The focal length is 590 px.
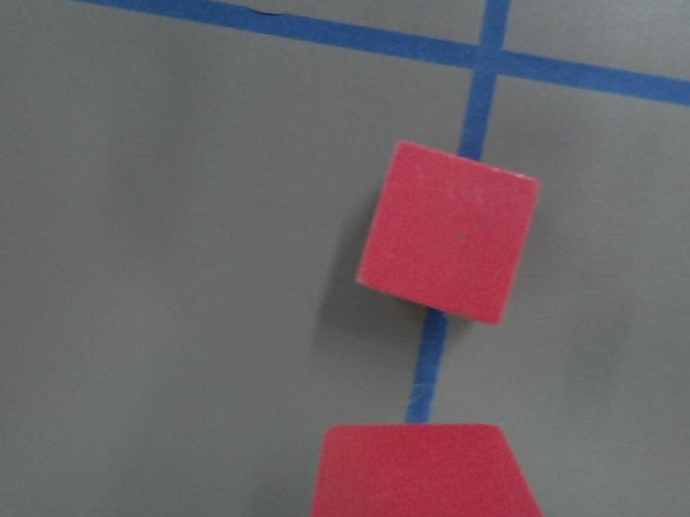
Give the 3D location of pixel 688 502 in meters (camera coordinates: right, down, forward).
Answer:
(0.139, 0.099, 0.233)

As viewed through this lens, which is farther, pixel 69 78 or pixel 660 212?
pixel 69 78

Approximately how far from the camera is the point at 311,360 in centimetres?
25.1

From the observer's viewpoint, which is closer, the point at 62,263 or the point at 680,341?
the point at 680,341

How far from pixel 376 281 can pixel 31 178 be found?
0.559 feet

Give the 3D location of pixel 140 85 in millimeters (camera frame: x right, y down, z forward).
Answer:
(-89, -75, 258)

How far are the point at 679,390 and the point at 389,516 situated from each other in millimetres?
164

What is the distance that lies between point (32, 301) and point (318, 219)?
5.29 inches

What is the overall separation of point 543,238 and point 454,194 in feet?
0.208

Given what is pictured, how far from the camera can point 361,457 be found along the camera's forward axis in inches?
5.91

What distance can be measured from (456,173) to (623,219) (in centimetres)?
8.6

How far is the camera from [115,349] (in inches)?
10.36

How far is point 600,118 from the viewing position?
0.233m

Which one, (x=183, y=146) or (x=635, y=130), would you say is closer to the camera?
(x=635, y=130)

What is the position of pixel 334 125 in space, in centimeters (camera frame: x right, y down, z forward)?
(-0.4, -5.6, 24.7)

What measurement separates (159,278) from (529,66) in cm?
18.0

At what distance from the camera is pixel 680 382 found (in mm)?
232

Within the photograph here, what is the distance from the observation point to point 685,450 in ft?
0.762

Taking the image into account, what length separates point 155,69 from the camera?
0.842ft

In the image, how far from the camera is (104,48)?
259 millimetres

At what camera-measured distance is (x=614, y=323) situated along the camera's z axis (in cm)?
23.4
